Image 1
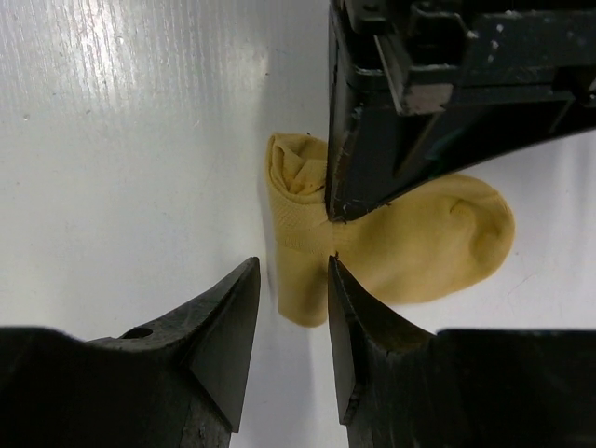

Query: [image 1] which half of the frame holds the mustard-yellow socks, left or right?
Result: right
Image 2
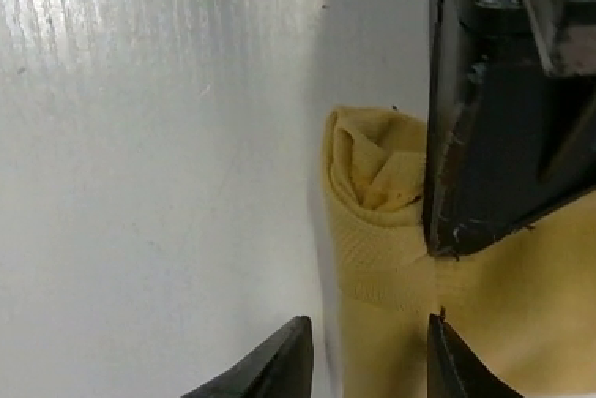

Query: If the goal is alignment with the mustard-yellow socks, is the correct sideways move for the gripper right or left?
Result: right
